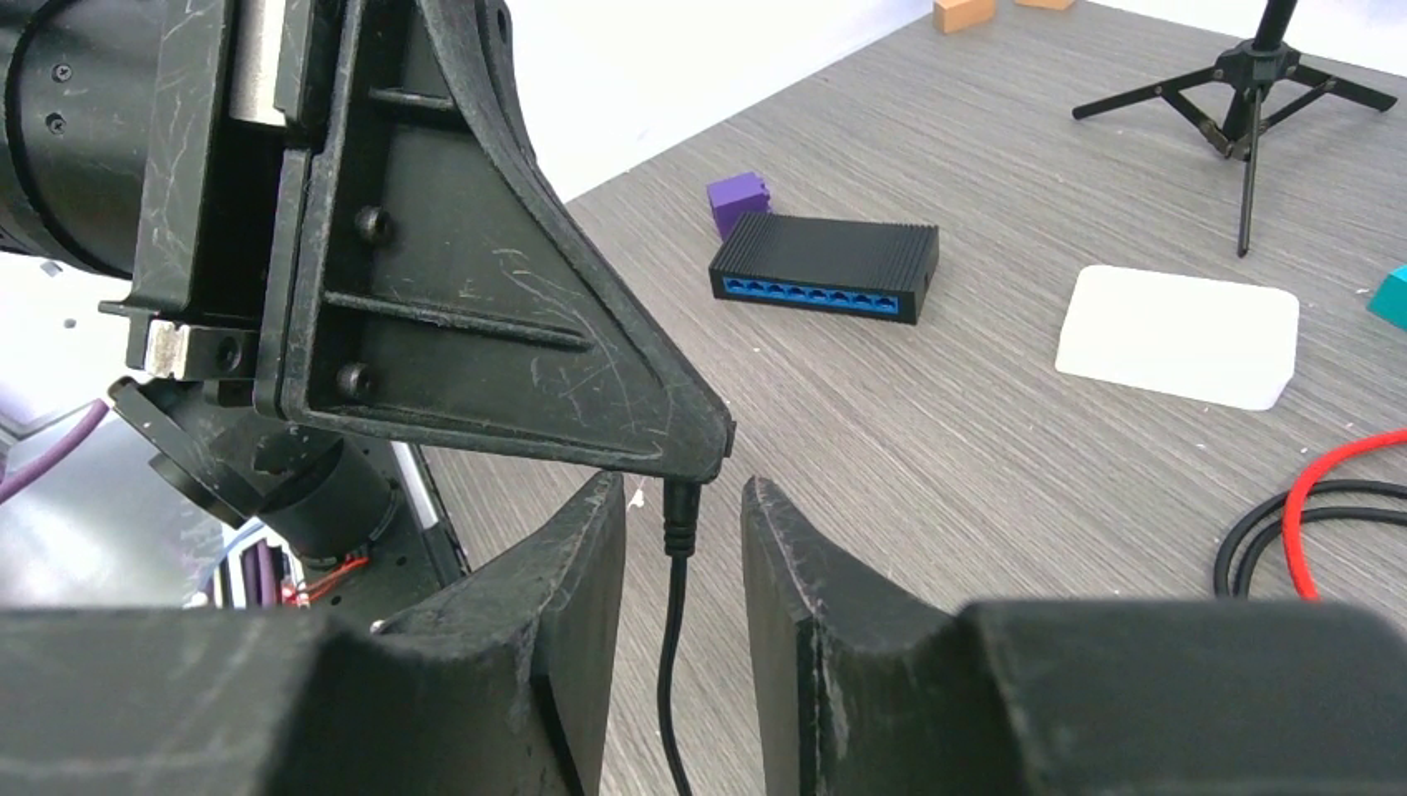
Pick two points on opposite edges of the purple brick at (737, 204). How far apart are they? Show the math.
Real span ≈ 4.3 cm
Opposite edges: (712, 213), (769, 194)
Span in the image = sqrt((769 - 712)^2 + (213 - 194)^2) = 60 px
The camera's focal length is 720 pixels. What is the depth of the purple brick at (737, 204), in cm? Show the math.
Depth = focal length * real span / span in the image = 720 * 4.3 / 60 = 51.6 cm
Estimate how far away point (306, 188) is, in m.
0.125
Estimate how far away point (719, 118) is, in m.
0.680
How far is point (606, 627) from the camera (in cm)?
11.3
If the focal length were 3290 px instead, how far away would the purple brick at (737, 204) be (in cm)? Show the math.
Depth = focal length * real span / span in the image = 3290 * 4.3 / 60 = 235.8 cm
